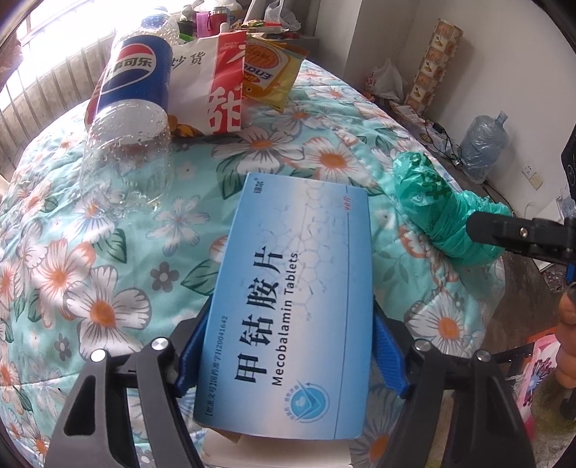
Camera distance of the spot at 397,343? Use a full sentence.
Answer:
The camera depth at the spot at 397,343 is 7.2 centimeters.
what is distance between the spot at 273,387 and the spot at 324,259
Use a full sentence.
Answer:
Between the spot at 273,387 and the spot at 324,259, the distance is 5.9 centimeters.
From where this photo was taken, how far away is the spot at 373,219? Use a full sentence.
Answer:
The distance between the lens and the spot at 373,219 is 15.7 centimeters.
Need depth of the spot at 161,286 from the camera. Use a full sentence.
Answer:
The depth of the spot at 161,286 is 11.7 centimeters.
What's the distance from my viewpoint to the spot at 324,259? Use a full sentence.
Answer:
In this image, the depth of the spot at 324,259 is roughly 10.2 centimeters.
